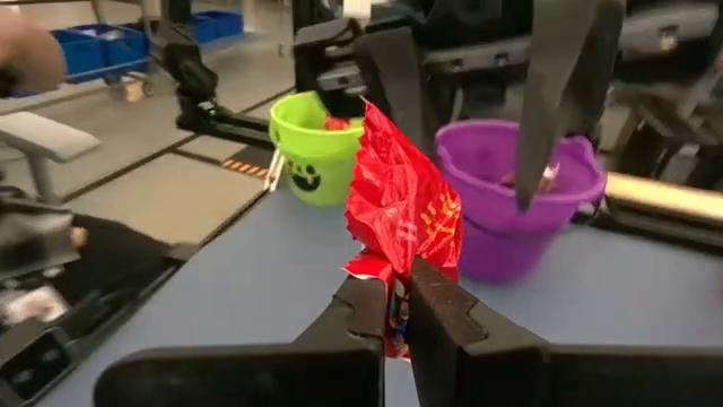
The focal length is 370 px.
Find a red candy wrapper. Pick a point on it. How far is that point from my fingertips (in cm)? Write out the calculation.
Where the fingertips would meet: pixel (398, 267), depth ≈ 10.9 cm
Red candy wrapper: pixel (402, 214), depth ≈ 10.2 cm
Forward = object depth − fingertip depth = 10.2 − 10.9 = -0.7 cm
Right of the fingertips ≈ 0.0 cm
Down from the fingertips ≈ -1.6 cm
Distance = √(forward² + right² + down²) = √((-0.7)² + 0.0² + (-1.6)²) = 1.7 cm
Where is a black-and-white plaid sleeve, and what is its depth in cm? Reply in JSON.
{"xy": [36, 243], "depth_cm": 58.7}
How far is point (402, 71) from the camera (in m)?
0.16
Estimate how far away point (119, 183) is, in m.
1.94
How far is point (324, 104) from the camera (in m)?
0.22
